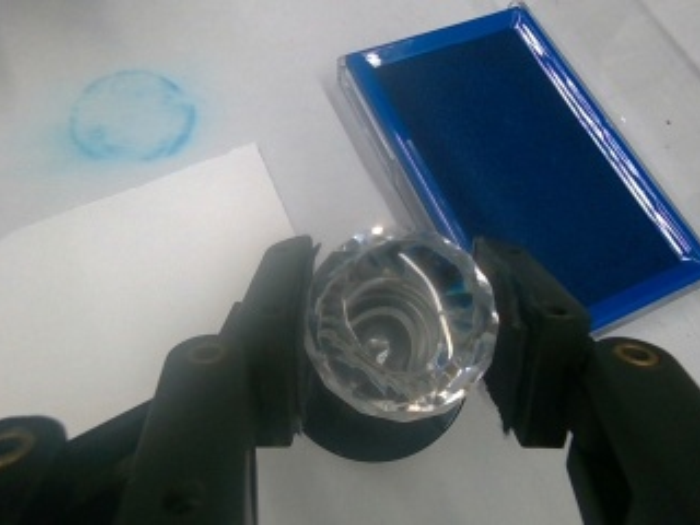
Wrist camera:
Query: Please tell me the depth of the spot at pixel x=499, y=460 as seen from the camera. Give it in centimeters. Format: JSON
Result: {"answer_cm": 15.1}
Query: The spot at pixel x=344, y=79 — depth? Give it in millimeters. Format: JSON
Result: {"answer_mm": 192}
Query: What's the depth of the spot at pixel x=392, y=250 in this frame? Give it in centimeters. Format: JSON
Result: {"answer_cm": 9.2}
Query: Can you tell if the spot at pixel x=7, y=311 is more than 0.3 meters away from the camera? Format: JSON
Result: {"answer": false}
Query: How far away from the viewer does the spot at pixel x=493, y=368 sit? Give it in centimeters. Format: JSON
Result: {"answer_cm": 9.1}
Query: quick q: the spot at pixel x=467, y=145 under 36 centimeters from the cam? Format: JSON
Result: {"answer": true}
